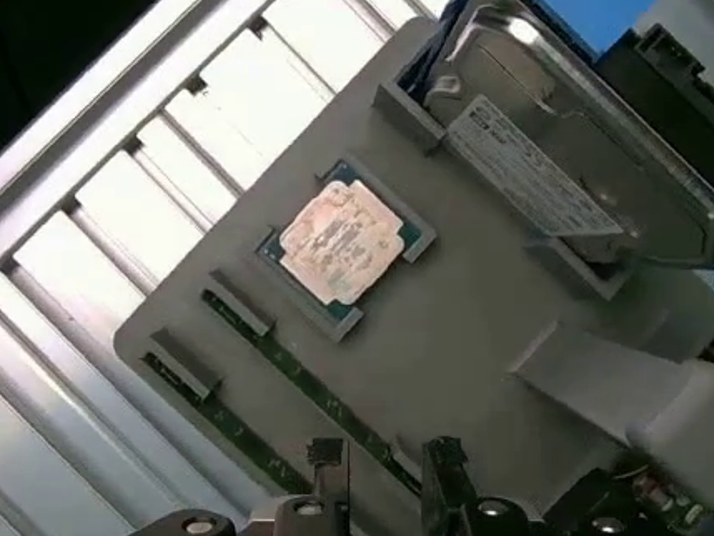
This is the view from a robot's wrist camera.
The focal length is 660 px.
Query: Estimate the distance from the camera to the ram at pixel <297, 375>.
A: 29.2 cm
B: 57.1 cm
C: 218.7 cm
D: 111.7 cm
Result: A
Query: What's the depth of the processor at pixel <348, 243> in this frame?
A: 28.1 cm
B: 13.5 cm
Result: A
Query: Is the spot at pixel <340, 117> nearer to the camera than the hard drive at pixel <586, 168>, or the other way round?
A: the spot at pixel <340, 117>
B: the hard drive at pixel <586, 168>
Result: B
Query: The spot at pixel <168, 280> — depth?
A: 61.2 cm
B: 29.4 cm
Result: B
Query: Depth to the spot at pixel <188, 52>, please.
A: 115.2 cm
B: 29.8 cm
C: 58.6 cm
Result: B
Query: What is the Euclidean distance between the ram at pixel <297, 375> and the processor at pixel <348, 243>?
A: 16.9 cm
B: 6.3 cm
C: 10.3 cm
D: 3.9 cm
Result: B
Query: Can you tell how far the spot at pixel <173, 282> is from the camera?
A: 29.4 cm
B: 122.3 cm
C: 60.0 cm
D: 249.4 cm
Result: A
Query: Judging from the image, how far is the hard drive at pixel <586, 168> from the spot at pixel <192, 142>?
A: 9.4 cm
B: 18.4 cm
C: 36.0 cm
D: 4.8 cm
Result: B
